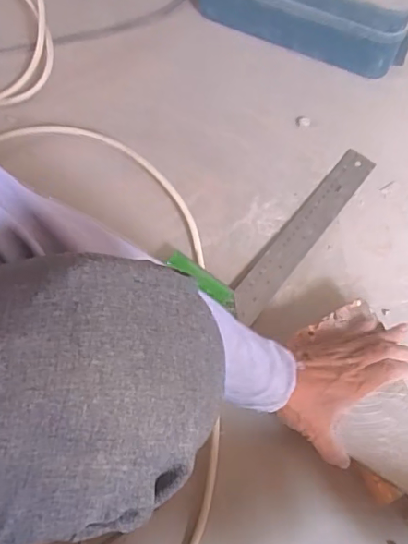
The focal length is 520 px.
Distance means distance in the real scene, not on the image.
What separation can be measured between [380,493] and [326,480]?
0.211 ft

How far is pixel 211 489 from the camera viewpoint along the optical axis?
0.54 metres

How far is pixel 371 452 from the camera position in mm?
492

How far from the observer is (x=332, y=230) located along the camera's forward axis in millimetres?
644

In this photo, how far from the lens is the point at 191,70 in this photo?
2.459ft

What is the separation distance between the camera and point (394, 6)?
63.5cm

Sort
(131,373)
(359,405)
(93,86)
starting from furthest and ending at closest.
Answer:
1. (93,86)
2. (359,405)
3. (131,373)

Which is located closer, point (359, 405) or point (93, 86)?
point (359, 405)

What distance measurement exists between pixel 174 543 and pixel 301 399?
205 millimetres

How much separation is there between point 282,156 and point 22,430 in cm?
56.2

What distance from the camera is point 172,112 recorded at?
72.7 centimetres

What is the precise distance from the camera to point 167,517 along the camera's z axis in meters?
0.53

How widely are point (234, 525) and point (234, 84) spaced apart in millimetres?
568

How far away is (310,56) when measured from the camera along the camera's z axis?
738mm

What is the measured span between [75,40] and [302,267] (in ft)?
1.57

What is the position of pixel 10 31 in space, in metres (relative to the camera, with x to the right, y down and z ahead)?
(-0.277, -0.350, 0.786)

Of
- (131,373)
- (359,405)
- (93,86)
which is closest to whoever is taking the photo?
(131,373)

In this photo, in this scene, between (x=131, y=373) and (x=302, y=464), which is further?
(x=302, y=464)

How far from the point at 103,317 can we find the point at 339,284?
0.46 m

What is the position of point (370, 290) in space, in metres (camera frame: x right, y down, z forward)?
(0.204, 0.023, 0.612)

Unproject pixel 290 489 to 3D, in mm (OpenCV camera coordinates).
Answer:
(94, 230, 539)

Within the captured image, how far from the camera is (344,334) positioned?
1.731ft
